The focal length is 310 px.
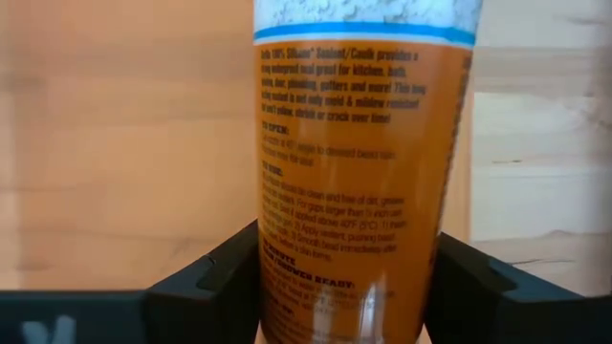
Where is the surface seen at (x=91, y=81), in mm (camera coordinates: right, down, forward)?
(-94, -40, 134)

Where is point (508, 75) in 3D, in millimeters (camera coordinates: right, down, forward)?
(114, -55, 174)

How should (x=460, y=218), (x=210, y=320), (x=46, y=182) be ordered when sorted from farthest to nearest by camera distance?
(x=460, y=218)
(x=46, y=182)
(x=210, y=320)

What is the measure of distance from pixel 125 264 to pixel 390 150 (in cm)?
13.6

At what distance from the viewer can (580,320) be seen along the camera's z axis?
42mm

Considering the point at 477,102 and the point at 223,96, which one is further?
the point at 477,102

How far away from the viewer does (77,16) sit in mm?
130

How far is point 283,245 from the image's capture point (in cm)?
7.0

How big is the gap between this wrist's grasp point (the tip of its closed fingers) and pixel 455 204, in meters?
0.092

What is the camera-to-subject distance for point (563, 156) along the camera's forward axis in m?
0.184

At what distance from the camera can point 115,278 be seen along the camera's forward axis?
0.462 ft

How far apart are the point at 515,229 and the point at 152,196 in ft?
0.652

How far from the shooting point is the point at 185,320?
0.046 meters

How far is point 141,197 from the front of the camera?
14.1 cm

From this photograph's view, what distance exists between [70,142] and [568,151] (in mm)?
264

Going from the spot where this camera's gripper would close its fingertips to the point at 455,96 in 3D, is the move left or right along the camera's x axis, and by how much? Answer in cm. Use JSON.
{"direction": "right", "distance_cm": 2.0}

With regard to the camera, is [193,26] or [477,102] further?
[477,102]

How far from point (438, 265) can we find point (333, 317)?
0.030 metres

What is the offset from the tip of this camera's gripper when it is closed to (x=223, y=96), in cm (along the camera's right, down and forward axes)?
(-5.0, -5.4, 3.6)

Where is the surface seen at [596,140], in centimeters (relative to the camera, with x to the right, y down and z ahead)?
(17.5, -2.0, 18.7)

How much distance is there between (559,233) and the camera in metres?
0.187

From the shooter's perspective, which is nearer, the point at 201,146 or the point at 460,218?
the point at 201,146

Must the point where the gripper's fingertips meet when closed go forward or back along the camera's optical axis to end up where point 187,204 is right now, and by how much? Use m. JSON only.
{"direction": "forward", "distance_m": 0.036}

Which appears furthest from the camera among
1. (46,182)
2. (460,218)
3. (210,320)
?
(460,218)

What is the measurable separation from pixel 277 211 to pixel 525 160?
0.174 m

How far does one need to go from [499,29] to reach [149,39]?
0.181 metres

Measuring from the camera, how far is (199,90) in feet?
0.468
